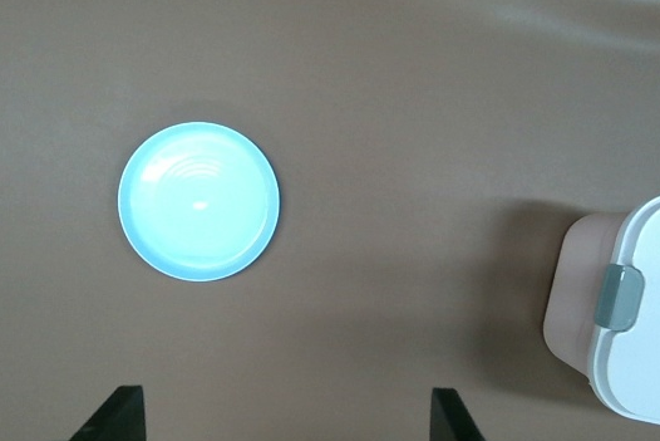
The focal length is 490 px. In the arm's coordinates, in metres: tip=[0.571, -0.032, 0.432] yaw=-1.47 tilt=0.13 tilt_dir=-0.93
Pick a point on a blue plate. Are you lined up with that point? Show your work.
Blue plate: pixel (200, 202)
Going straight down, the gripper lands at: (270, 275)
Offset right in the picture ≈ -0.080 m
Offset up in the picture ≈ 0.090 m
Picture right, in the arm's axes = (cos(yaw), sin(yaw)) = (cos(-1.47), sin(-1.47)) = (0.101, -0.995)
Picture up, in the arm's axes = (-sin(yaw), cos(yaw)) = (0.995, 0.101)
Move = offset right * picture right + offset up * picture up = -0.080 * (0.101, -0.995) + 0.090 * (0.995, 0.101) = (0.081, 0.089) m
Goal = tip + move = (0.571, -0.032) + (0.081, 0.089) = (0.652, 0.057) m
Length of the move = sqrt(0.081^2 + 0.089^2) = 0.120 m
Lined up (within 0.02 m)? 0.120 >= 0.02, so no
